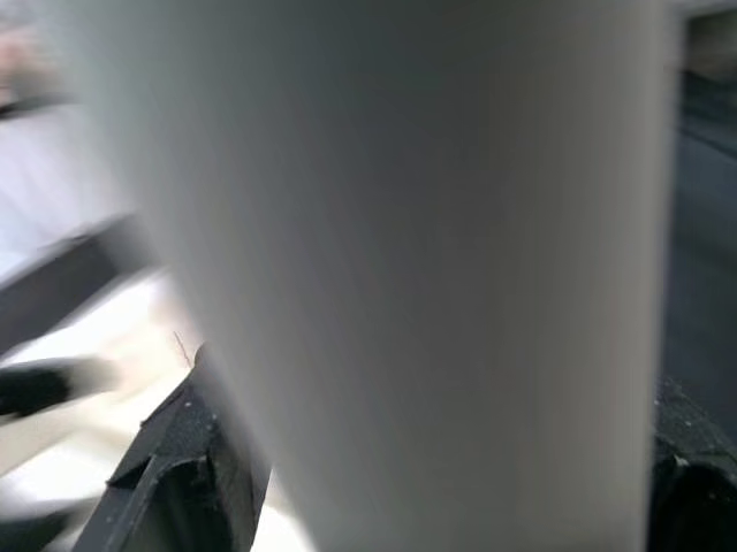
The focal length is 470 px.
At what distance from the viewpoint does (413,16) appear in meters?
0.039

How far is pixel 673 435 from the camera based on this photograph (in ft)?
0.208

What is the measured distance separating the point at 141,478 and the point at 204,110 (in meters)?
0.047

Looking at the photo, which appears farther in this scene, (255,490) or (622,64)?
(255,490)

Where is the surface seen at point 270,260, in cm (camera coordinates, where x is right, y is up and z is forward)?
(-1.2, 0.1, 5.4)

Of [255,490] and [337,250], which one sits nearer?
[337,250]

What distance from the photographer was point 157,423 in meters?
0.070

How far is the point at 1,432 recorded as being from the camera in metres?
0.231

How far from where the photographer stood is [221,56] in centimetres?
4.5

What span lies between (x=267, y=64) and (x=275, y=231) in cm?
1.7

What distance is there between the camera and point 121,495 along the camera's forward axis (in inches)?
2.40

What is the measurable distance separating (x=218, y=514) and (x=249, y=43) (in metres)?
0.059

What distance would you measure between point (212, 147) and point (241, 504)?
0.166 feet

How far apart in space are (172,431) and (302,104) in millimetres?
50

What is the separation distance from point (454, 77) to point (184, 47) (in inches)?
1.04

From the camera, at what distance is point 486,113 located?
0.043 m

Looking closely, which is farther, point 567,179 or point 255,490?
point 255,490

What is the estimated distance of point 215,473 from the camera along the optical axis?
6.4 centimetres

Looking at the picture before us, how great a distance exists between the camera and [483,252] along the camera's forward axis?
52 millimetres

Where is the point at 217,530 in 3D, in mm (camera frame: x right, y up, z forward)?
(-21, -36, 64)

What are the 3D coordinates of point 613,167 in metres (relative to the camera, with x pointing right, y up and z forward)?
(0.028, 0.012, 0.053)
